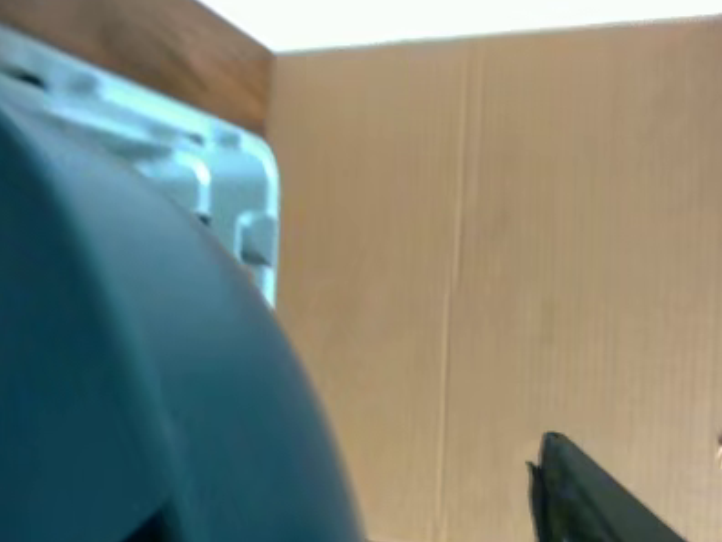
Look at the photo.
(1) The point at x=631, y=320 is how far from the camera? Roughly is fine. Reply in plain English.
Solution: Roughly 40 centimeters from the viewpoint.
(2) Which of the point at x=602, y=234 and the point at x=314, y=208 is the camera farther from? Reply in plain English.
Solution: I'd go with the point at x=314, y=208.
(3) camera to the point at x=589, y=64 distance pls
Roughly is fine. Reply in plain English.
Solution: Roughly 41 centimeters from the viewpoint.
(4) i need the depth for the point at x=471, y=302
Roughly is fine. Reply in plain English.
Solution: Somewhere near 45 centimeters.
